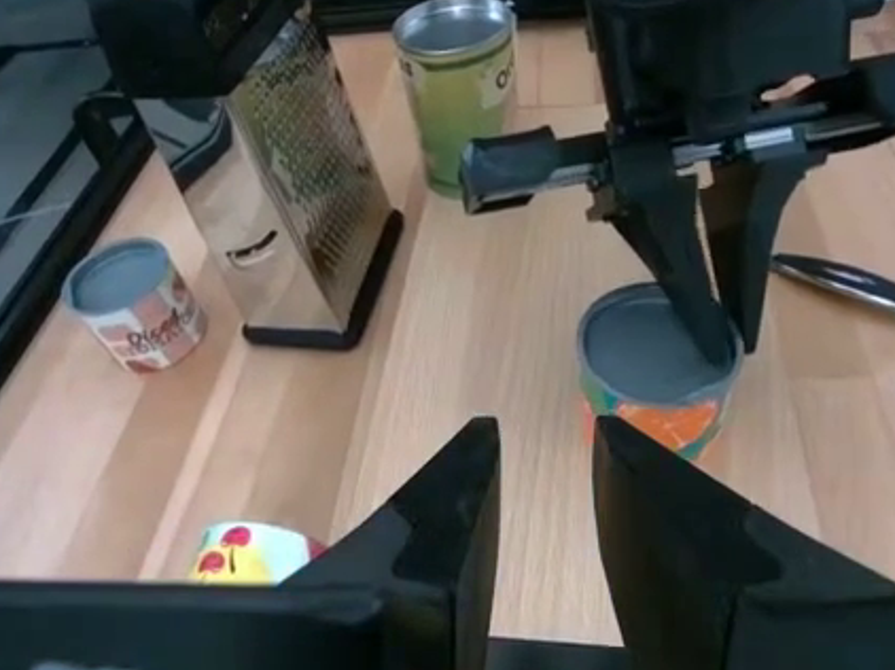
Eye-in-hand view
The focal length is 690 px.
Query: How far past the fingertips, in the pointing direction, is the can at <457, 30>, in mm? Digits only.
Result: 328
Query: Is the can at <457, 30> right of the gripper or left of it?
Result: left
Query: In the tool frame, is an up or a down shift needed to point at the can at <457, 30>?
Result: up
